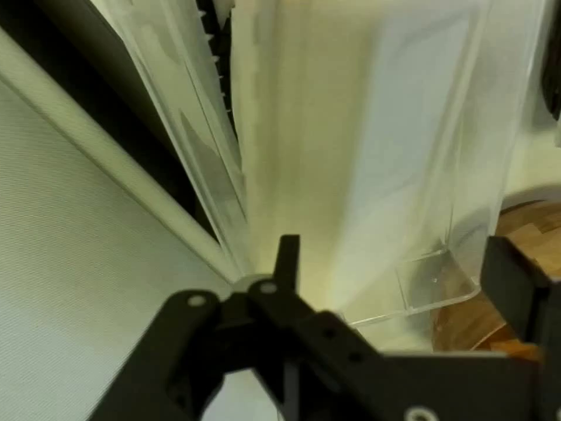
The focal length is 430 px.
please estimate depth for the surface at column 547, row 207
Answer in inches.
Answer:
That's 16.4 in.
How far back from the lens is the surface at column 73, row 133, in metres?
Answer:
It's roughly 0.363 m from the lens.
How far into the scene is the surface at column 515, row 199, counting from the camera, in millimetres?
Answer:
Estimated at 464 mm.
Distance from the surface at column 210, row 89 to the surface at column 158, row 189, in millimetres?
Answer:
Around 132 mm.
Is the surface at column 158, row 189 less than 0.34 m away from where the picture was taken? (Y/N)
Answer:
N
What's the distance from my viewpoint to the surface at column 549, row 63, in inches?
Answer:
13.5 in.
